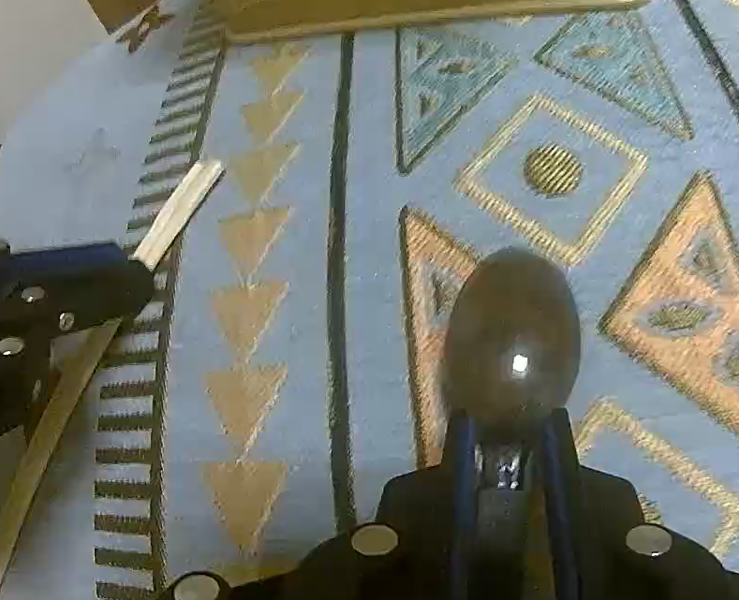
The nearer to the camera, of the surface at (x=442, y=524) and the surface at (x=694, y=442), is the surface at (x=442, y=524).
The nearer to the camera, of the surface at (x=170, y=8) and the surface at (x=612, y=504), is the surface at (x=612, y=504).
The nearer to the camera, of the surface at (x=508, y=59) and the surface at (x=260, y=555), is the surface at (x=260, y=555).
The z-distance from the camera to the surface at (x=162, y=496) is 15.7 cm.
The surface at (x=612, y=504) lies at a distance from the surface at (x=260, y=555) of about 9.5 cm.
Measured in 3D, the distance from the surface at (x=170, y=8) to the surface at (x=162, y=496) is 26.2 cm.
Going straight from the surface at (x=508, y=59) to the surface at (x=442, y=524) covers 16.0 cm.
